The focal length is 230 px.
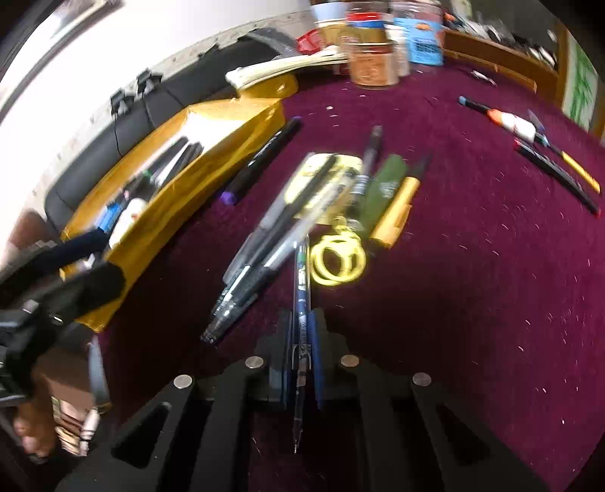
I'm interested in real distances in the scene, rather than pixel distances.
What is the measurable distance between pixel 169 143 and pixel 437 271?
42.5cm

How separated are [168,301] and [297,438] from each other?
0.139 meters

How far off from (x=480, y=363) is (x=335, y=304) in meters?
0.098

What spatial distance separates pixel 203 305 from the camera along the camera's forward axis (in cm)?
15.4

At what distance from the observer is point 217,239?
18.7cm

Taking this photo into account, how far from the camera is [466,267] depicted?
0.123 m

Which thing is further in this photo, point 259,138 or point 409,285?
point 259,138

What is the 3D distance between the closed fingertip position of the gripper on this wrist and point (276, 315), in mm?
18

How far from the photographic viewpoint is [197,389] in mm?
64

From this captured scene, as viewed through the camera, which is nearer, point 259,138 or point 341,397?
point 341,397

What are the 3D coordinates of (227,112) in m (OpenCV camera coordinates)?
(-0.112, -0.214, 0.289)

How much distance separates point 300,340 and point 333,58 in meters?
0.417

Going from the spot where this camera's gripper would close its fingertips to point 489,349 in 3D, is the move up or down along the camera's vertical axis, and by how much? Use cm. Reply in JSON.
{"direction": "down", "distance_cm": 1.9}

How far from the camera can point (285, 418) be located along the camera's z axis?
10.4 cm

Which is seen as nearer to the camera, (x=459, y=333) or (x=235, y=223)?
(x=459, y=333)

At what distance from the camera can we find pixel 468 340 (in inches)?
3.97

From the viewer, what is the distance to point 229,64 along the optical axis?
0.925 m

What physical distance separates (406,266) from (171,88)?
4.430 ft

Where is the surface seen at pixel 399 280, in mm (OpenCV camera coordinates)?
(60, 16, 132)

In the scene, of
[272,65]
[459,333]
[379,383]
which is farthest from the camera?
[272,65]

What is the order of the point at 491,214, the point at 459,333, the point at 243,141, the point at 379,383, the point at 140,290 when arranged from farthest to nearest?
the point at 243,141 → the point at 140,290 → the point at 491,214 → the point at 459,333 → the point at 379,383

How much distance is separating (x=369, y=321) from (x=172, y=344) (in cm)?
13.8

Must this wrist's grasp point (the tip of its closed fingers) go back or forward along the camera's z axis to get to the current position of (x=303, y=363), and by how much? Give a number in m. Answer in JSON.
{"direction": "back", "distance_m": 0.022}

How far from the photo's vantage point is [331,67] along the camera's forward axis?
0.353m

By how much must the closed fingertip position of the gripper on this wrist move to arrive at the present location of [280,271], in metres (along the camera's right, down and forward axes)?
(-0.015, -0.026, 0.025)

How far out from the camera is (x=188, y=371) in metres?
0.129

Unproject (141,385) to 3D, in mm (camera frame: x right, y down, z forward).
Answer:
(-125, 102, 128)
